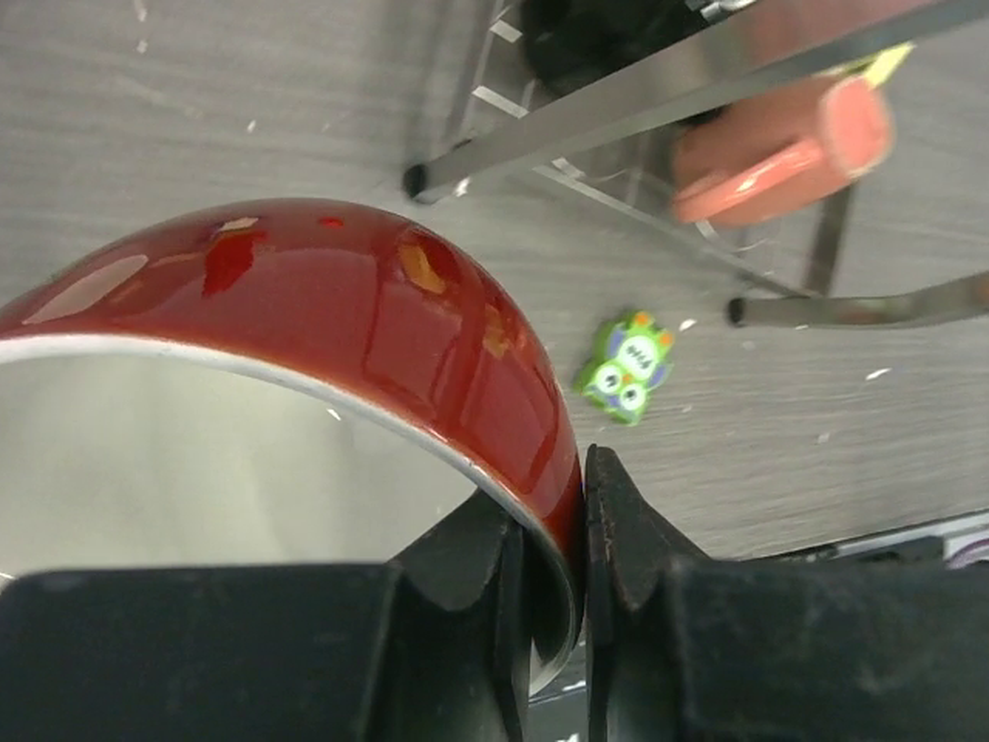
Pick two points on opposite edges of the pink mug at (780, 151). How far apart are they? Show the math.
Real size ≈ 12.1 cm
Edges: (678, 185), (889, 115)
Size in pixels = √((889 - 678)² + (185 - 115)²) = 222 px
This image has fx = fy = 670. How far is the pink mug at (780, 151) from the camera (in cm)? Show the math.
Distance from the camera = focal length · real size / size in pixels = 670 · 12.1 / 222 = 36.5 cm
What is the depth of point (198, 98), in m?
0.329
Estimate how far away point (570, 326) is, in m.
0.448
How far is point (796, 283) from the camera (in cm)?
55.2
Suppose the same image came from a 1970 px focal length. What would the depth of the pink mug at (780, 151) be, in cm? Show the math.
Distance from the camera = focal length · real size / size in pixels = 1970 · 12.1 / 222 = 107.4 cm
